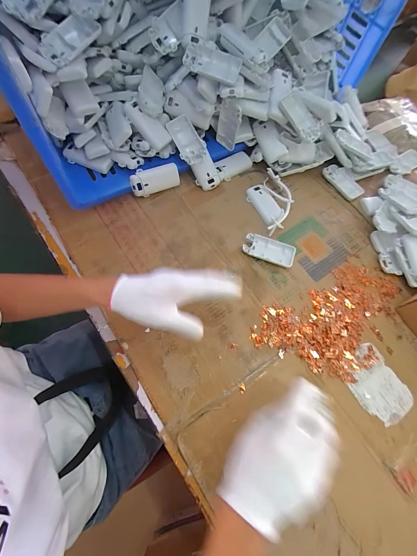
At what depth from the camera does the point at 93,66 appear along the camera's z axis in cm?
44.6

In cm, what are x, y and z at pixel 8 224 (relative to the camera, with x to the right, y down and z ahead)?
(-132.0, -35.0, 172.4)

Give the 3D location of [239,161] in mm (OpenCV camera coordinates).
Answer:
(67, -253, 568)

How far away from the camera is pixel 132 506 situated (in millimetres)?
638

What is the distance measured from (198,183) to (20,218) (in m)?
1.68

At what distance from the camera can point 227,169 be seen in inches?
21.90

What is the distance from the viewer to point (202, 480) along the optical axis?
36.1cm

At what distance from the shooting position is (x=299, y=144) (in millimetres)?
508

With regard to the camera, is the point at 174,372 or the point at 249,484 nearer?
the point at 249,484

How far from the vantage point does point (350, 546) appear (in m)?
0.35

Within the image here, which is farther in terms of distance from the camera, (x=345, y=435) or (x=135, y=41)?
(x=135, y=41)

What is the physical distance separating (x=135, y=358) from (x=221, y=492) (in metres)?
0.21

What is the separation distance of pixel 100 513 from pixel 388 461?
47.6 cm

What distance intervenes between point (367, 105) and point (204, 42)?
0.87 metres

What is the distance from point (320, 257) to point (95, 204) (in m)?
0.44

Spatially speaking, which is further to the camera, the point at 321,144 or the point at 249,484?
the point at 321,144

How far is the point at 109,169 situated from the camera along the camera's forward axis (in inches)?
20.07

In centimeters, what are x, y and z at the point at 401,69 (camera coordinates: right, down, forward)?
(118.3, -127.9, 160.6)

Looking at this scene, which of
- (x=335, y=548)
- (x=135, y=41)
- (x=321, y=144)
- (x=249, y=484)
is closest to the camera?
(x=249, y=484)

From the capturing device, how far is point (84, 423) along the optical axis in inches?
17.58

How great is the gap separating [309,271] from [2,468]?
19.98 inches

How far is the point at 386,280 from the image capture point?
1.606ft

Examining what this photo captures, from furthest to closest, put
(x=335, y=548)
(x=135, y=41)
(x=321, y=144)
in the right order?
1. (x=321, y=144)
2. (x=135, y=41)
3. (x=335, y=548)
